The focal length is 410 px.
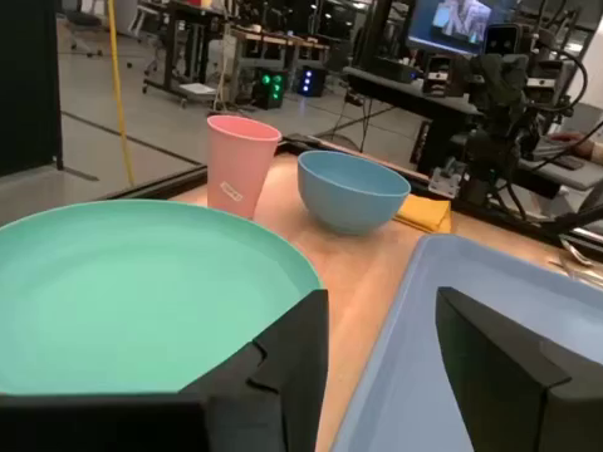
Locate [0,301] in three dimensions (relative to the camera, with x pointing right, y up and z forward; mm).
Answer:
(-207, -53, 300)

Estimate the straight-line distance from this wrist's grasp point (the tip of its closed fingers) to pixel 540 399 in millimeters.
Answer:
54

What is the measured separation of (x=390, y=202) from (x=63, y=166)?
2583 mm

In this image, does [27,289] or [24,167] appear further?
[24,167]

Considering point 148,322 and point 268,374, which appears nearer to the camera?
point 268,374

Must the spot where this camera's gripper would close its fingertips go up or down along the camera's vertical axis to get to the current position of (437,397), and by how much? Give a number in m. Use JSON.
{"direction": "down", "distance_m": 0.113}

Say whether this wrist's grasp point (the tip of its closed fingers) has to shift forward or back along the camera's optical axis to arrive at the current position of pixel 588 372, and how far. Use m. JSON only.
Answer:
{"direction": "back", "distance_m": 0.051}

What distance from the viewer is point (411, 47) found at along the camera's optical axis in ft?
3.841

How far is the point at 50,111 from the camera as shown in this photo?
2380mm

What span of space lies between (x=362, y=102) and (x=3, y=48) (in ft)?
5.873

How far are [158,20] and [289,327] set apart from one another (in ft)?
16.707

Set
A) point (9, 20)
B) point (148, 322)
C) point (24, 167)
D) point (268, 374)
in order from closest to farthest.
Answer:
point (268, 374) < point (148, 322) < point (9, 20) < point (24, 167)

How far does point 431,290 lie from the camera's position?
442 millimetres

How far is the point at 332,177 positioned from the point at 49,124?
7.819 ft

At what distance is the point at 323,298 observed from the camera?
9.8cm

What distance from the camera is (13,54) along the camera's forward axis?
209.8 centimetres

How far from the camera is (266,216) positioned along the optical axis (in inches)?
20.43

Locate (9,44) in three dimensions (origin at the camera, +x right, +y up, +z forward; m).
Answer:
(-1.381, 0.863, 2.074)

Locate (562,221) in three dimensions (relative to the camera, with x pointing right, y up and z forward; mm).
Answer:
(451, 8, 660)

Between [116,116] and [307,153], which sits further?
[116,116]

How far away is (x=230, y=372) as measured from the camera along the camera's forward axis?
0.214ft

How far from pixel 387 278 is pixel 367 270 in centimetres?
2.4

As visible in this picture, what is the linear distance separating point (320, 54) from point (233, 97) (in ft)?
5.193

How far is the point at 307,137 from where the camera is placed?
0.840 m

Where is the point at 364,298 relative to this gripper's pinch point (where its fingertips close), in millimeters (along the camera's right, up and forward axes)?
(43, -52, 297)

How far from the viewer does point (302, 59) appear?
532.9 cm

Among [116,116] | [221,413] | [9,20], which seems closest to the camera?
[221,413]
